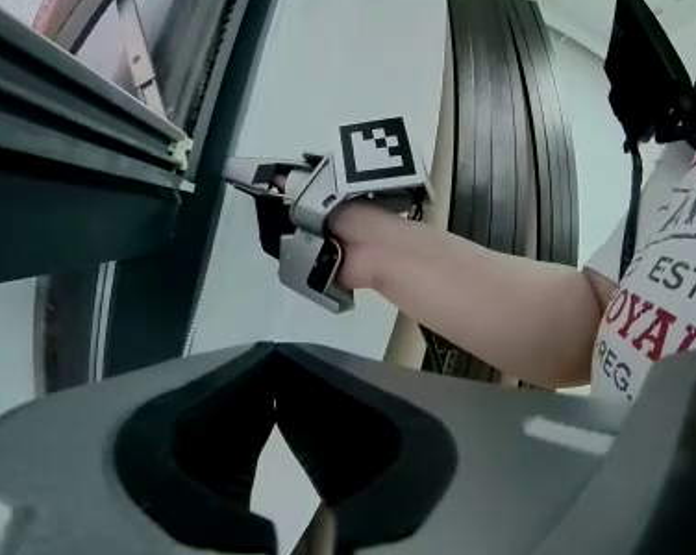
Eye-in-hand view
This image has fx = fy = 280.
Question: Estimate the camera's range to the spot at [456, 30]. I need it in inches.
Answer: 14.1in.

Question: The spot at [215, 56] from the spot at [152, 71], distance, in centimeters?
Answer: 8.8cm.

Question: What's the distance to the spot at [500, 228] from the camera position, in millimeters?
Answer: 550mm.

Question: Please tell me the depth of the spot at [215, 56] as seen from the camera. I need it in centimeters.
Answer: 21.1cm.

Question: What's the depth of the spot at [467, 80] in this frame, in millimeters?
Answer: 377mm.

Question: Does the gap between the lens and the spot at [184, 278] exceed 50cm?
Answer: Nope.

